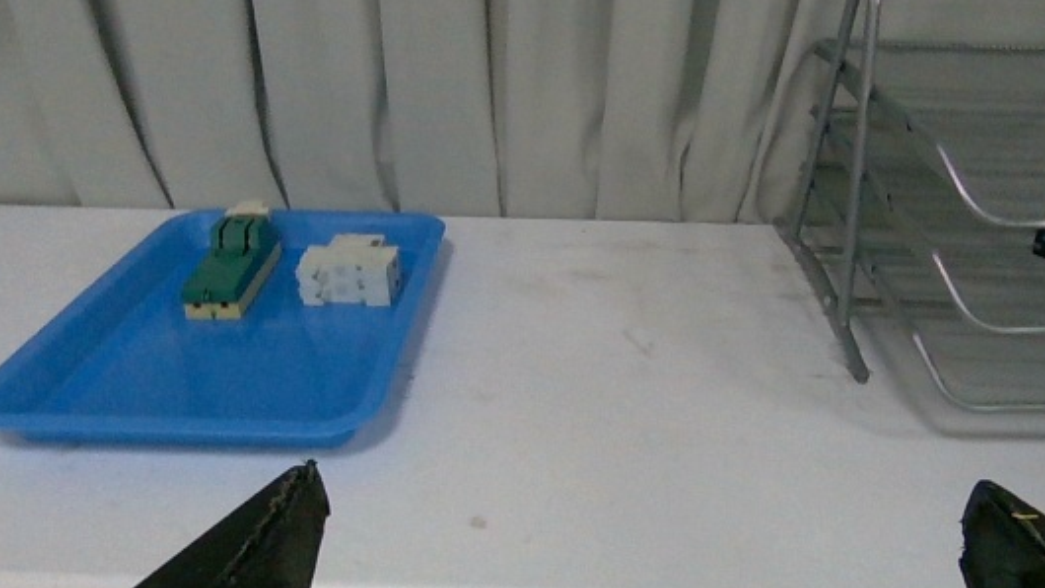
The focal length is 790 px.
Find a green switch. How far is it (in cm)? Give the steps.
Pixel: (233, 263)
Opposite edges: (205, 252), (262, 284)
Apparent size = √((262 − 205)² + (284 − 252)²) = 65 px
Real size ≈ 5.7 cm
Distance from the camera = focal length × real size / apparent size = 790 × 5.7 / 65 = 69.3 cm
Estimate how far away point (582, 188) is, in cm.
79.1
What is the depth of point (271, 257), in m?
0.70
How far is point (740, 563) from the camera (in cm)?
42.9
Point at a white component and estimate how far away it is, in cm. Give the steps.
Pixel: (349, 269)
Opposite edges: (296, 270), (399, 270)
Apparent size = 399 − 296 = 103 px
Real size ≈ 8.2 cm
Distance from the camera = focal length × real size / apparent size = 790 × 8.2 / 103 = 62.9 cm
